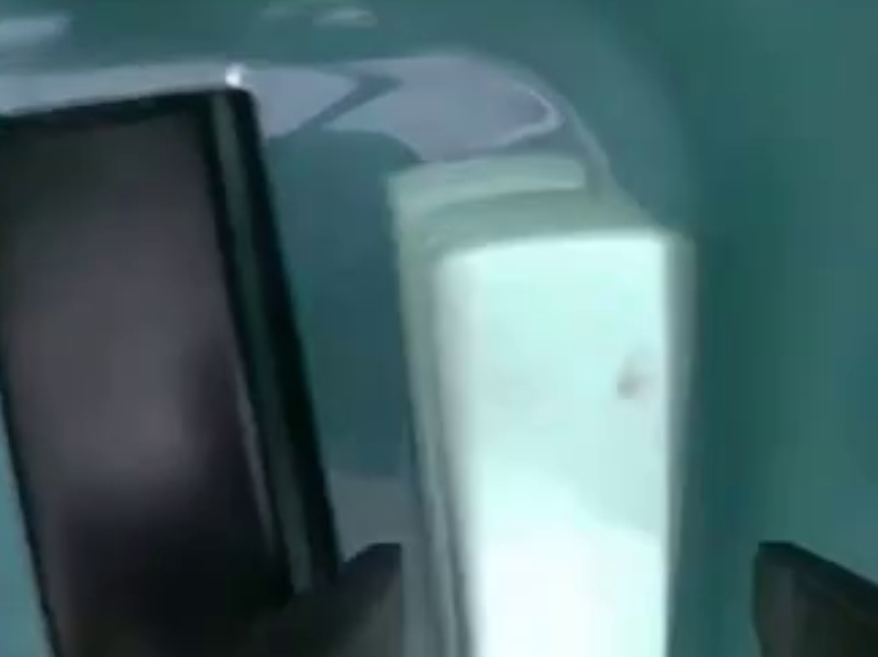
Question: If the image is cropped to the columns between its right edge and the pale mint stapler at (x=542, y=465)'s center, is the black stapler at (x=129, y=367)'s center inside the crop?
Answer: No.

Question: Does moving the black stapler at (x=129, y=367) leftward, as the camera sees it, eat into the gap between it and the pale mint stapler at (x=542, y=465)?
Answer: No.

